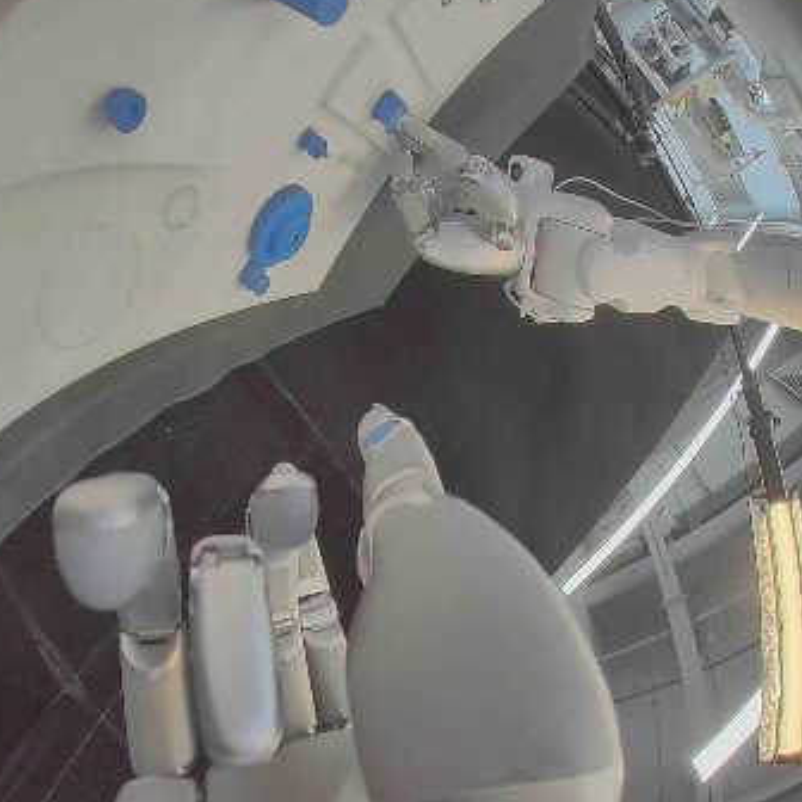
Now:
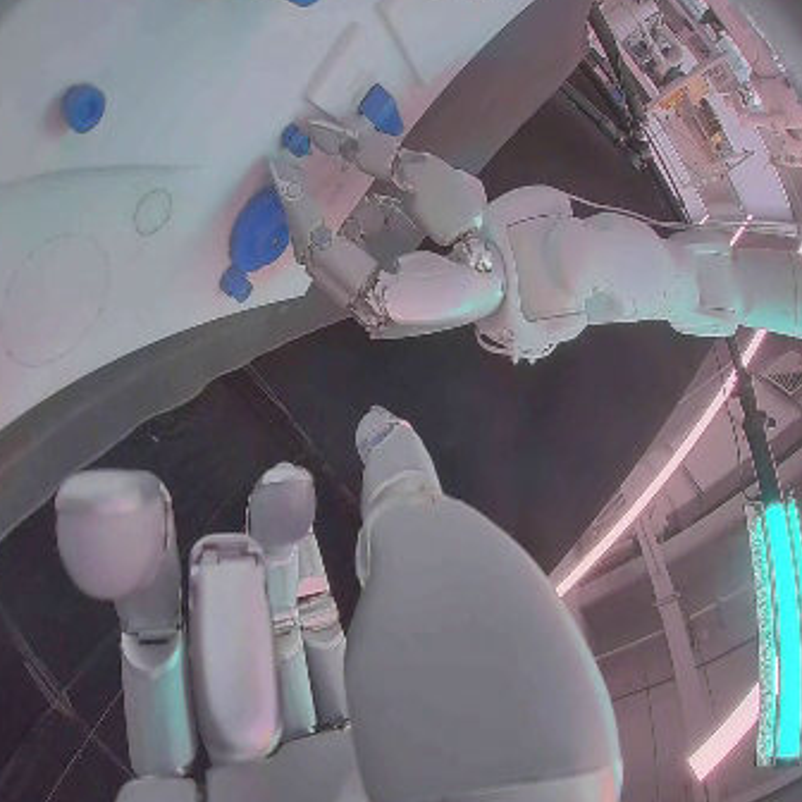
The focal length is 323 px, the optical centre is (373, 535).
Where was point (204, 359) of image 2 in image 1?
[222, 350]
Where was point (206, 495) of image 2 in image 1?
[218, 486]
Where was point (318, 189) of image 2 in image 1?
[333, 189]
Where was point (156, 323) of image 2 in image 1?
[180, 313]
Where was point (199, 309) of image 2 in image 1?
[220, 301]
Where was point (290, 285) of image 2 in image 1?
[304, 280]
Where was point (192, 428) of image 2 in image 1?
[204, 420]
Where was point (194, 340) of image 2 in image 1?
[213, 331]
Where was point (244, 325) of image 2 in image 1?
[261, 318]
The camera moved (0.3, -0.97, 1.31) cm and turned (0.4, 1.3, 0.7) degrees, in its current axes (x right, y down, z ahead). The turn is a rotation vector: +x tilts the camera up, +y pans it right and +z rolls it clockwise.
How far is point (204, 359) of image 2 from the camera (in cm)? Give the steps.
Match in image 1: (222, 350)
Lens distortion: too large to triangulate
Estimated depth ~ 28.7 cm
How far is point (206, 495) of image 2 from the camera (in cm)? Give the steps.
Match in image 1: (218, 486)
Lens distortion: too large to triangulate
Estimated depth ~ 73.1 cm
